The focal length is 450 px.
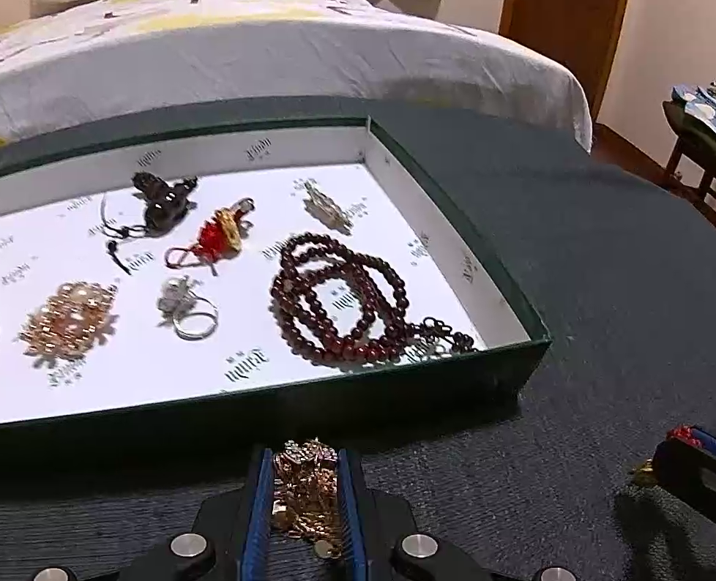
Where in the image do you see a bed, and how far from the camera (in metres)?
[197, 45], 0.444 metres

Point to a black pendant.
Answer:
(160, 199)

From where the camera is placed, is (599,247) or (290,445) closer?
(290,445)

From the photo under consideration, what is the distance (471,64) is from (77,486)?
1.983ft

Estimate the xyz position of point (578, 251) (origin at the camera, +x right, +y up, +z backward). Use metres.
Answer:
(0.146, 0.029, -0.273)

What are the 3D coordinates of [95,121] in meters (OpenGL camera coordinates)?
(-0.288, 0.204, -0.426)

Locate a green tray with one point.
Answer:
(175, 426)

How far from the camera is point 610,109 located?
2.299 metres

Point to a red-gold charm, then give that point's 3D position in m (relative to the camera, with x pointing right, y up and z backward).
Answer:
[219, 235], at (-0.068, 0.028, -0.215)

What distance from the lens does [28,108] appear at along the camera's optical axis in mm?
406

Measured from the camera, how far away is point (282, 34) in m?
0.463

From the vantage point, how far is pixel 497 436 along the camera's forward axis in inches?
6.39

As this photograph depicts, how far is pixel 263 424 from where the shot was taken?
0.134 metres

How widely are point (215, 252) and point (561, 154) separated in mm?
363

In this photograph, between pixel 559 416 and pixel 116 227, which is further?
pixel 116 227

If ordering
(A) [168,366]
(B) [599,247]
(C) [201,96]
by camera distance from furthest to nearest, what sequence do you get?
(C) [201,96] → (B) [599,247] → (A) [168,366]

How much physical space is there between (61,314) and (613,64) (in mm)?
2944

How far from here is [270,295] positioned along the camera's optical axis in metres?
0.203

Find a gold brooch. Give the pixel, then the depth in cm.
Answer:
(70, 320), 16.6 cm

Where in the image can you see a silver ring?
(189, 309)

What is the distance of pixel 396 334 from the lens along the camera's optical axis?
184 millimetres

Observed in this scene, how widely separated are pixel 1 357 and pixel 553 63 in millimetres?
724

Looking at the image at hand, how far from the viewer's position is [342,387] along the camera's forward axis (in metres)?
0.131
